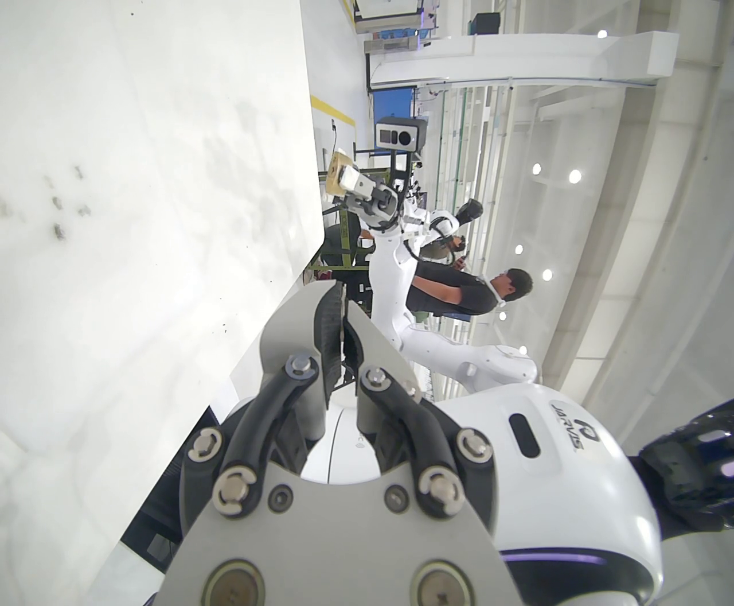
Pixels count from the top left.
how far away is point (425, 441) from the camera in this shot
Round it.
3 in
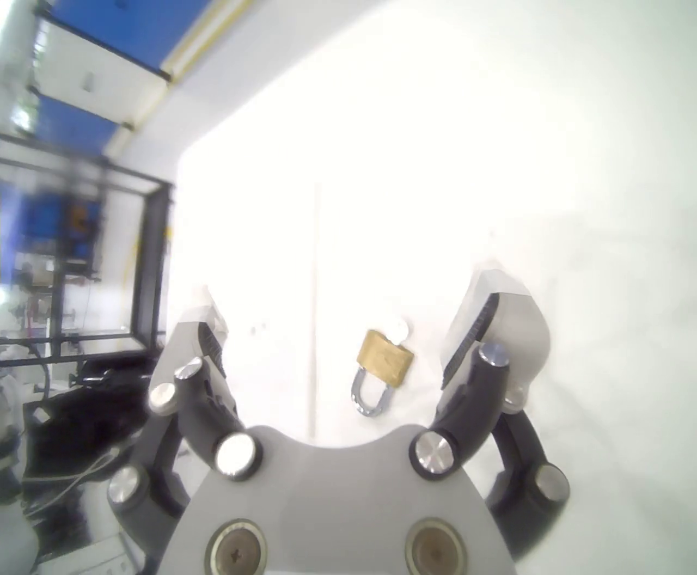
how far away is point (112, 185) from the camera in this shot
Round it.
42 in
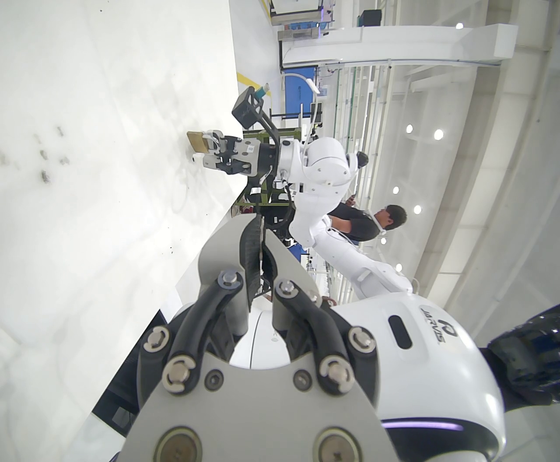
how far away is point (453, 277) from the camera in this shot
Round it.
153 in
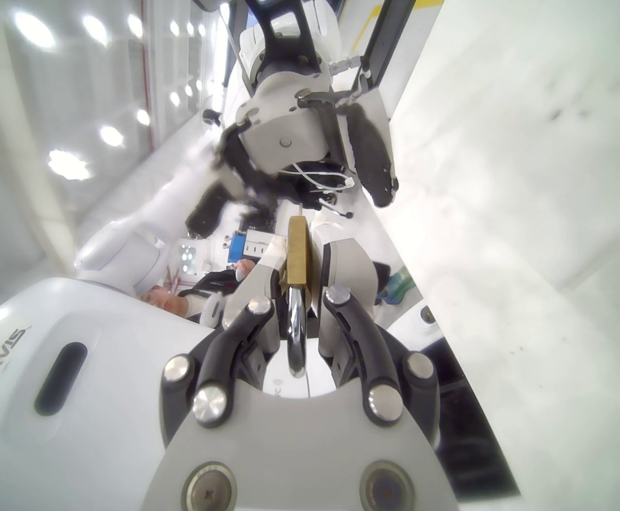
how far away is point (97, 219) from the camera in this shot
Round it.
154 in
